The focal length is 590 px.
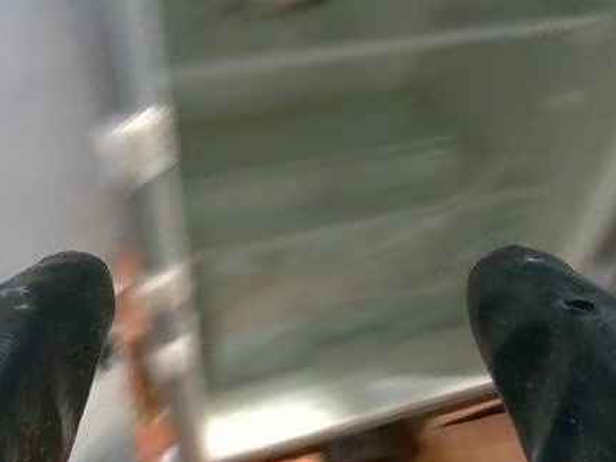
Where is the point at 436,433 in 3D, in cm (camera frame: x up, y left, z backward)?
(-26.7, -16.7, -76.6)

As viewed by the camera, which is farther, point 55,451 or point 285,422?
point 285,422

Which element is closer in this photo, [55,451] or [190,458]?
[55,451]

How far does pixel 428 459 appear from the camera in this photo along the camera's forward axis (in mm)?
809

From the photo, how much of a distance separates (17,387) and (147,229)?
354mm

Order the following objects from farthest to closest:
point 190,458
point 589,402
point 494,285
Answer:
point 190,458 → point 494,285 → point 589,402

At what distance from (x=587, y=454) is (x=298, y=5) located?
0.461 meters

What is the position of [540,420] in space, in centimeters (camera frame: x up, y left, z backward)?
(-2.6, -3.2, -8.1)

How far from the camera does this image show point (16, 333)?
0.209 feet

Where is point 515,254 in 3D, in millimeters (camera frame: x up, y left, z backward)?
(-4, -35, -100)

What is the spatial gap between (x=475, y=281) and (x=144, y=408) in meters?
0.873

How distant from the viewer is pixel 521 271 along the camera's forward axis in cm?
9.4

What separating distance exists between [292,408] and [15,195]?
51.1 cm

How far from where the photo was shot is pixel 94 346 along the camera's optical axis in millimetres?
90

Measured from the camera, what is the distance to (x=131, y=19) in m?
0.305

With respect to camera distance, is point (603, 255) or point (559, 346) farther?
point (603, 255)

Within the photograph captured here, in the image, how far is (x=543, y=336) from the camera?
8.0 cm

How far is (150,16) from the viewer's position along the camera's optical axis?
0.305 m

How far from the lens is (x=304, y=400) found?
682 mm

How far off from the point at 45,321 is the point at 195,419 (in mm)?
518

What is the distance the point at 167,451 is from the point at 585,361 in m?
0.667

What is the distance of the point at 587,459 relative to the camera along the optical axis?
0.072 m

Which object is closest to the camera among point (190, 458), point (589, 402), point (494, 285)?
point (589, 402)
